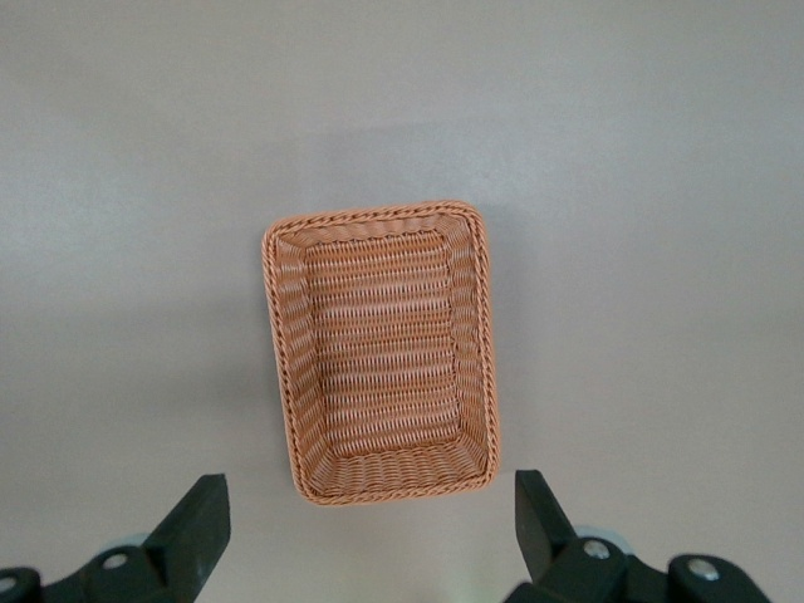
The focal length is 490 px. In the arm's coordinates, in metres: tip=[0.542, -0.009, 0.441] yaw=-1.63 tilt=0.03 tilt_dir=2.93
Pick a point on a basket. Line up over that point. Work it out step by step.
Basket: at (378, 292)
Going straight down, the gripper lands at: (394, 300)
Offset right in the image ≈ -0.020 m
Offset up in the image ≈ 0.011 m
Image right, in the arm's axes = (cos(yaw), sin(yaw)) = (cos(-1.63), sin(-1.63)) = (-0.059, -0.998)
Image up, in the arm's axes = (-sin(yaw), cos(yaw)) = (0.998, -0.059)
Move = offset right · image right + offset up · image up = -0.020 · (-0.059, -0.998) + 0.011 · (0.998, -0.059) = (0.012, 0.019) m
Target = tip + move = (0.542, -0.009) + (0.012, 0.019) = (0.554, 0.010) m
Length of the move = √(0.012² + 0.019²) = 0.022 m
Lined up before the move (within 0.02 m)? 0.022 ≥ 0.02, so no
